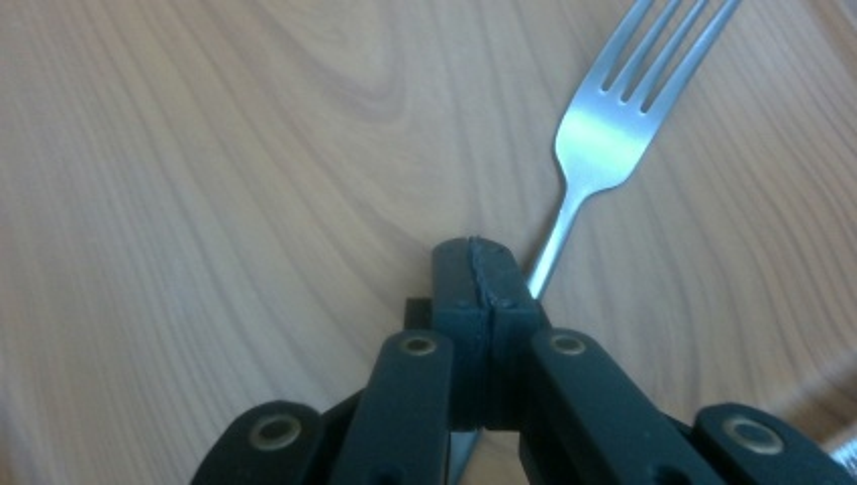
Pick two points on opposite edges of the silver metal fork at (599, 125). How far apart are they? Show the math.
True size ≈ 2.4 cm
Edge pixels: (568, 106), (642, 152)
Size in the image = √((642 − 568)² + (152 − 106)²) = 87 px
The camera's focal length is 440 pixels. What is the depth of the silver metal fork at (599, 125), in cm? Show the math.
Distance from the camera = focal length × true size ÷ size in the image = 440 × 2.4 ÷ 87 = 12.1 cm
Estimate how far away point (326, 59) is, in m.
0.117
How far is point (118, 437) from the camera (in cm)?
10.8
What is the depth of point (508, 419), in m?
0.077
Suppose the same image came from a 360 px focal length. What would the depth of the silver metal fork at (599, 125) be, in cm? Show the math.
Distance from the camera = focal length × true size ÷ size in the image = 360 × 2.4 ÷ 87 = 9.9 cm
